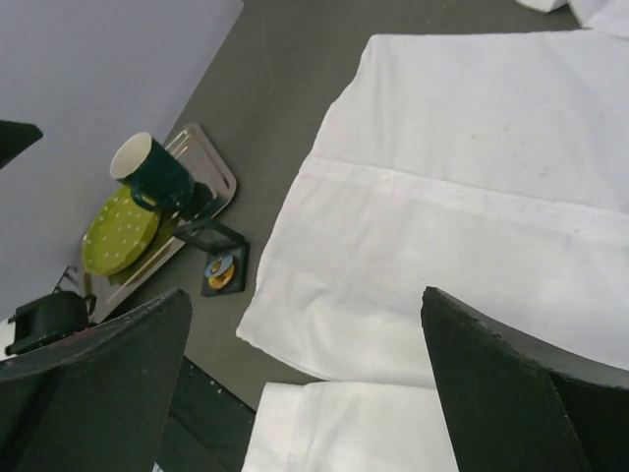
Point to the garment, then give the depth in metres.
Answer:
(472, 197), 0.392 metres

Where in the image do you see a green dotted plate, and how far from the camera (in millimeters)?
(118, 231), 700 millimeters

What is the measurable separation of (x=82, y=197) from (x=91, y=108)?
0.561 ft

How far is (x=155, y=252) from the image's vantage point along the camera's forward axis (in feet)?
2.075

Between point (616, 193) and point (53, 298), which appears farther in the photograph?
point (53, 298)

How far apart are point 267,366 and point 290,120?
0.364 meters

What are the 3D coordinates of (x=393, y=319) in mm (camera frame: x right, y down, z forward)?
(77, 78, 374)

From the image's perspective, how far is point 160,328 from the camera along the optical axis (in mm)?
118

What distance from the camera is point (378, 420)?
1.140ft

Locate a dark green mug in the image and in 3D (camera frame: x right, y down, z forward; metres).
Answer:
(152,172), at (-0.237, -0.098, 0.564)

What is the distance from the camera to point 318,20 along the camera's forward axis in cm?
66.5

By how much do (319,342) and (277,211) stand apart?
19.8 cm

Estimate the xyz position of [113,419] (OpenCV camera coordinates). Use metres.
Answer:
(-0.047, 0.043, 0.090)

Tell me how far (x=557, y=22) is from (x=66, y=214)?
0.840 metres

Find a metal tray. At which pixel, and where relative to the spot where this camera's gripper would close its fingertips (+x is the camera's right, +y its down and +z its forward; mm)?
[211, 162], offset (-171, -150, 505)

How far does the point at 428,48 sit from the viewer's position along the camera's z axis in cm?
50.2

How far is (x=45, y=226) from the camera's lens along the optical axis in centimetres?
72.1

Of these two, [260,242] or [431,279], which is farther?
[260,242]

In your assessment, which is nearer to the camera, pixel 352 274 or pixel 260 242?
pixel 352 274

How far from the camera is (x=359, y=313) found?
398mm

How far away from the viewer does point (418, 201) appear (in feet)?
1.383
